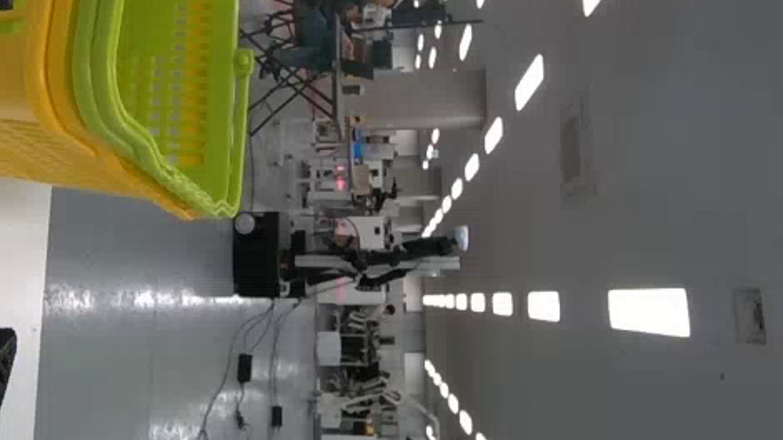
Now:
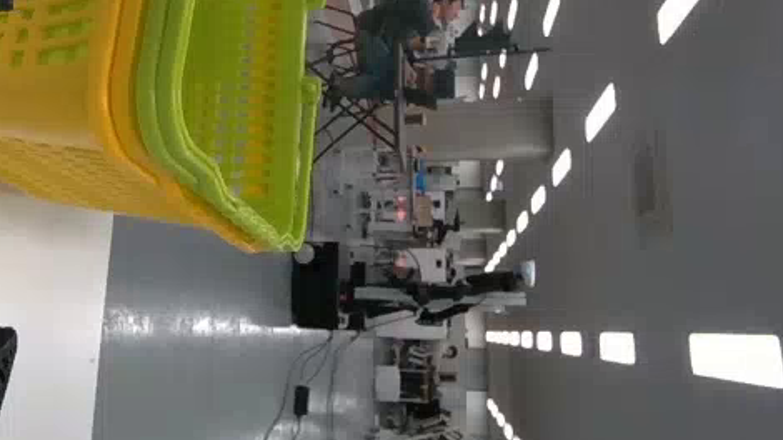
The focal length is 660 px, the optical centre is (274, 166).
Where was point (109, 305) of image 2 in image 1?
[49, 280]
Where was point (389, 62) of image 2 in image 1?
[326, 33]
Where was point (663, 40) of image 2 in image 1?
[588, 13]
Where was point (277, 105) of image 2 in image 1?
[211, 77]
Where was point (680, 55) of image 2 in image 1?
[604, 27]
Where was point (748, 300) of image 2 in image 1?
[661, 258]
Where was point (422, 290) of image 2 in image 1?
[361, 257]
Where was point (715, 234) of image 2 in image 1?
[632, 197]
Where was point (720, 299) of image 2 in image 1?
[636, 257]
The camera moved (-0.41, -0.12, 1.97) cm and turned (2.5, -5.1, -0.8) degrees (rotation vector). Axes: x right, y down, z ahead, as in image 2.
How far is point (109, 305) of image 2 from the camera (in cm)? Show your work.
Match in image 1: (49, 280)
Lens distortion: small
Corrected for the turn = (49, 280) rotated by (-2.5, 5.1, 0.8) degrees = (110, 304)
Disparity in x = 110 - 109 = 1 px, too small to triangulate
Estimated depth ≈ 208.2 cm
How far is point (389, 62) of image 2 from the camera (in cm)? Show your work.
Match in image 1: (326, 33)
Lens distortion: small
Corrected for the turn = (326, 33) rotated by (-2.5, 5.1, 0.8) degrees = (387, 63)
Disparity in x = 387 - 389 = -2 px, too small to triangulate
Estimated depth ≈ 481.5 cm
